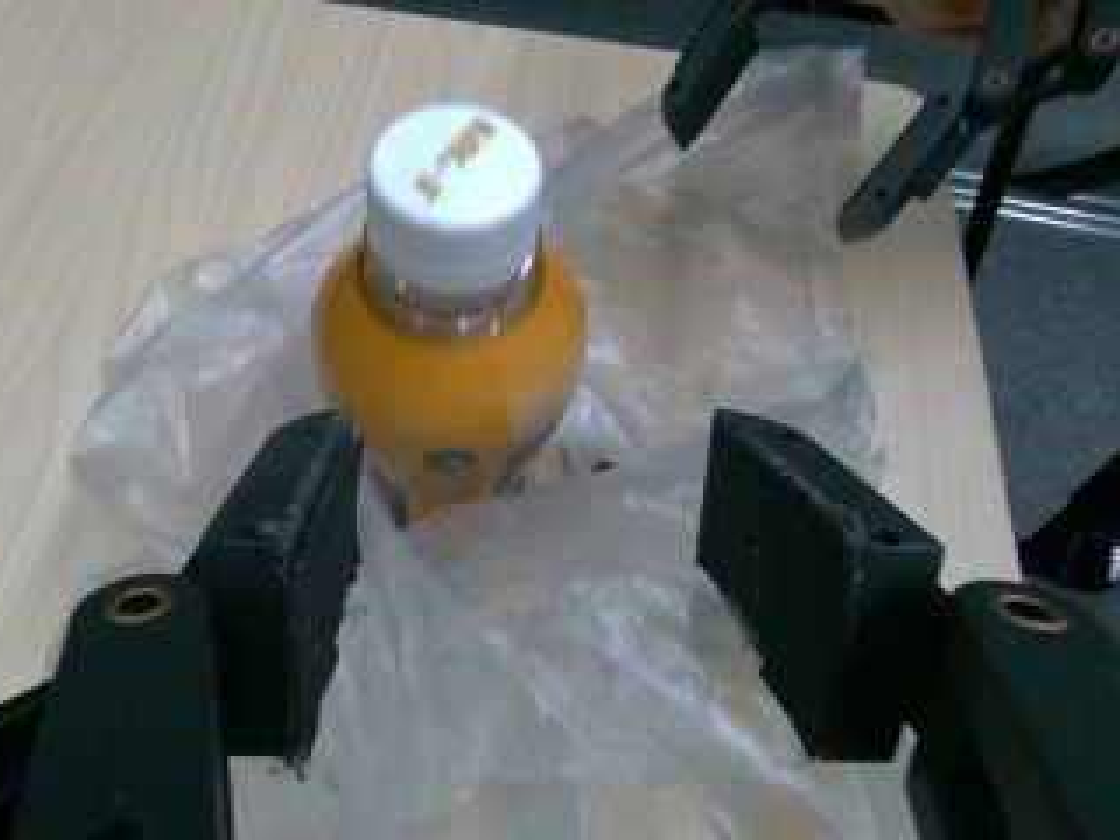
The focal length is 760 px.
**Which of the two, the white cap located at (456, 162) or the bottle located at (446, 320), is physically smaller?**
the white cap

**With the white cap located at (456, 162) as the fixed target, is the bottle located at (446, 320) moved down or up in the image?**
up

